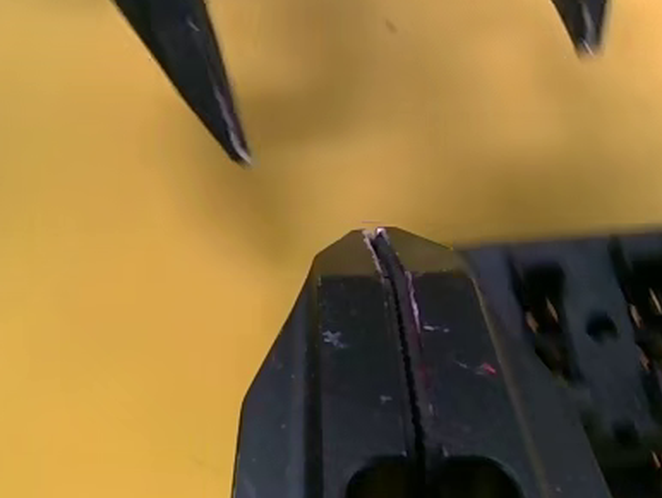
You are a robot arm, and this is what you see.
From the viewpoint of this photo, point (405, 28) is 7 in away.
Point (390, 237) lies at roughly 4 in from the camera.
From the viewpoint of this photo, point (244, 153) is 5 in away.
